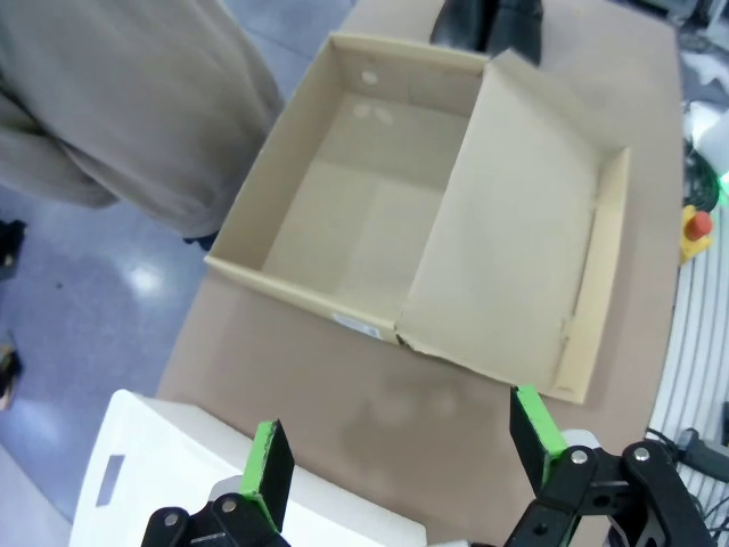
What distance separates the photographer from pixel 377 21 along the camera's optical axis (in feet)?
2.035

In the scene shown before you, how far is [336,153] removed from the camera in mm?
555

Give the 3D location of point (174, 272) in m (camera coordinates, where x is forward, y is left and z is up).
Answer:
(1.625, 0.804, 0.030)

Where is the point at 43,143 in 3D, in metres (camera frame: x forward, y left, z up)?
(0.374, 0.390, 0.166)

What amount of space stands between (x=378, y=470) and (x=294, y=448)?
10.3 centimetres

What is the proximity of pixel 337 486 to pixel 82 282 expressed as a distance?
6.192ft

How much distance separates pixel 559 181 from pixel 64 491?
2351 millimetres

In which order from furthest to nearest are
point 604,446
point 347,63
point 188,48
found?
point 347,63 → point 188,48 → point 604,446

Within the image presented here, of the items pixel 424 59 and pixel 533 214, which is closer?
pixel 533 214

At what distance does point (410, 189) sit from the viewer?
0.521 metres

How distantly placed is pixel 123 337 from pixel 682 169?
1960 mm

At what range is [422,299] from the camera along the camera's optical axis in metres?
0.360

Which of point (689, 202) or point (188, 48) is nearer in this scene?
point (188, 48)

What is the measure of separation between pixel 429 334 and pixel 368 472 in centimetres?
19.7

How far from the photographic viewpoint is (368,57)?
1.599 ft

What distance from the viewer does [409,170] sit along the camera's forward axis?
529mm

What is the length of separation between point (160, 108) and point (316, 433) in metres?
0.455

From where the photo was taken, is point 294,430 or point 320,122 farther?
point 320,122

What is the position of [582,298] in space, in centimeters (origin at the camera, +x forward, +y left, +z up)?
(44.3, -25.7, -2.1)

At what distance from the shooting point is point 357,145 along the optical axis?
0.553m

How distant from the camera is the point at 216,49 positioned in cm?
48.8

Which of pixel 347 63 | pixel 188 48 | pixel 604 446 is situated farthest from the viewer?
pixel 347 63

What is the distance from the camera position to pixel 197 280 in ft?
5.232
